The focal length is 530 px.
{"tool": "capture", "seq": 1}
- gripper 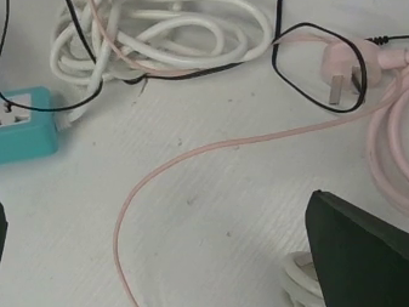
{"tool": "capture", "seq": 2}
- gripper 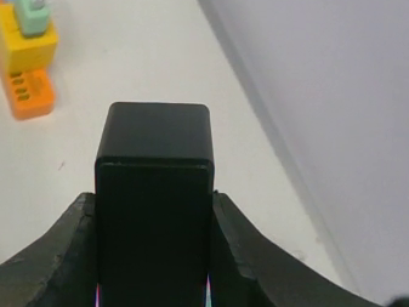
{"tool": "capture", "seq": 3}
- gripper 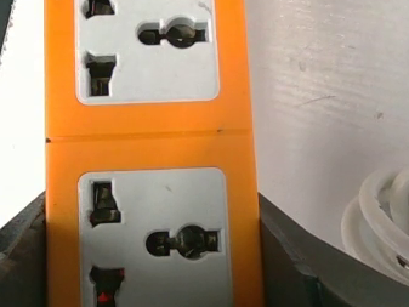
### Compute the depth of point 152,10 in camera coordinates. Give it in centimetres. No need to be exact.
roughly 13 cm

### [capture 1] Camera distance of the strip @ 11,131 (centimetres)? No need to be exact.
roughly 36 cm

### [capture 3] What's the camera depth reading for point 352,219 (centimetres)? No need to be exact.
roughly 22 cm

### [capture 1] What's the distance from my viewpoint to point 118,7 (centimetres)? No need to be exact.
roughly 40 cm

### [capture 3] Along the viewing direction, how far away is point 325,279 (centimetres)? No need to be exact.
roughly 9 cm

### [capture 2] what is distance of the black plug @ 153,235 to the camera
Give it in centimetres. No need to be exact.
roughly 14 cm

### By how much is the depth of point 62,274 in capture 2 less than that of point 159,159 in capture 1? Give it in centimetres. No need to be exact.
30 cm

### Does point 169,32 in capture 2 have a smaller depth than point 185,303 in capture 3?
no

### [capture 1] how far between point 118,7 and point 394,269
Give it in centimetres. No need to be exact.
roughly 34 cm

